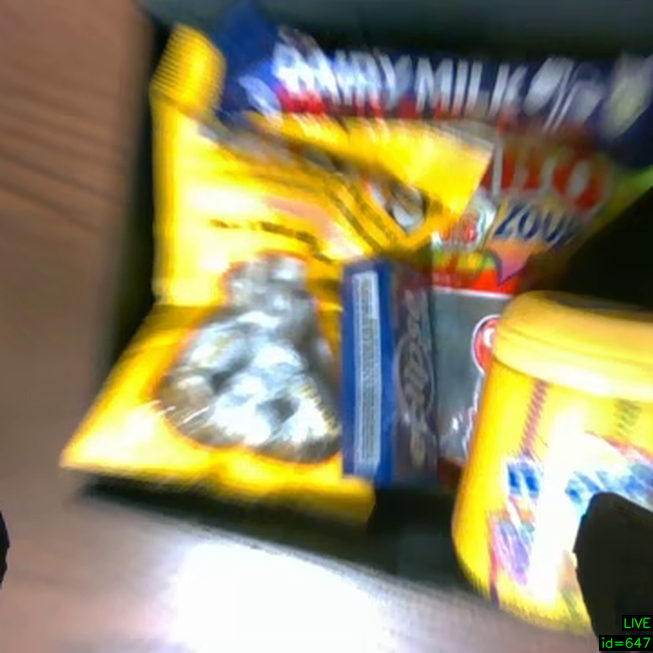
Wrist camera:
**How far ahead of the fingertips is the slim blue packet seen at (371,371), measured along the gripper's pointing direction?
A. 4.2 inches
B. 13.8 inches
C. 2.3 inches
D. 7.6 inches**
A

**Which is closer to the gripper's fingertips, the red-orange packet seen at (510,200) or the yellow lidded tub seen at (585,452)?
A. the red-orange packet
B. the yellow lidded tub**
B

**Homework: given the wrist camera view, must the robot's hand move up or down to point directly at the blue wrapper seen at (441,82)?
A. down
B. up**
B

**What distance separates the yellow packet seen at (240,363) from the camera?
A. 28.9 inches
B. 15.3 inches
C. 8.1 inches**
C

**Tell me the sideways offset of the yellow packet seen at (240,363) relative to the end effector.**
Left 0.7 inches

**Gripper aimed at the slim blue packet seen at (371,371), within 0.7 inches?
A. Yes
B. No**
B

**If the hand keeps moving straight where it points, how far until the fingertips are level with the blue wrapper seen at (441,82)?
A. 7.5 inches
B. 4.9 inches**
B

